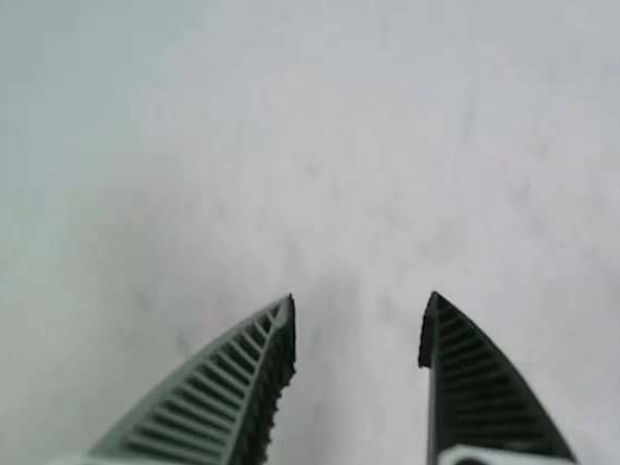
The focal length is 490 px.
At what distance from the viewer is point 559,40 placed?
200mm

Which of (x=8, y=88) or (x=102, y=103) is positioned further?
(x=8, y=88)

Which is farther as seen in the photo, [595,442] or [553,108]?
[553,108]

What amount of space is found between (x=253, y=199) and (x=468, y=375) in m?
0.135

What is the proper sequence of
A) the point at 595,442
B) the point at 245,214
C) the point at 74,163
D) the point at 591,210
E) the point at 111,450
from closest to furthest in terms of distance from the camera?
the point at 111,450 < the point at 595,442 < the point at 591,210 < the point at 245,214 < the point at 74,163

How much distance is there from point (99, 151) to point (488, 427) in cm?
22.2

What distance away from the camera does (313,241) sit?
196mm

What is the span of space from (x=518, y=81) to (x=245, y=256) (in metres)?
0.133

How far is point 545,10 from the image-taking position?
0.681ft

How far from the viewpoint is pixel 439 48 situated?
214mm

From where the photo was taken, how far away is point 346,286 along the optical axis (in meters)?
0.186

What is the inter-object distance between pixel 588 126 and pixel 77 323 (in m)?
0.220

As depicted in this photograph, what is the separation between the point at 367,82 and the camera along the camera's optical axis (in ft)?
0.714

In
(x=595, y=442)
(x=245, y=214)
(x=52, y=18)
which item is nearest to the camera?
(x=595, y=442)

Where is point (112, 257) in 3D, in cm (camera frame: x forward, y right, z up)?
(21.8, -8.7, -1.1)

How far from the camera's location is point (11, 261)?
0.232 meters

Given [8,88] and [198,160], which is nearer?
[198,160]

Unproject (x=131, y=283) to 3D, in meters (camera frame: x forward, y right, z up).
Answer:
(0.211, -0.075, -0.022)

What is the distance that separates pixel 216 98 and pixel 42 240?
104 millimetres

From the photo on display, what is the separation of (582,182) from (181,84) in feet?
0.613

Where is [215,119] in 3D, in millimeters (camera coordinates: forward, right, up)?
(232, -45, 53)

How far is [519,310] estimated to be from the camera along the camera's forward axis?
166 mm

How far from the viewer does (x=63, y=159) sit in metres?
0.247
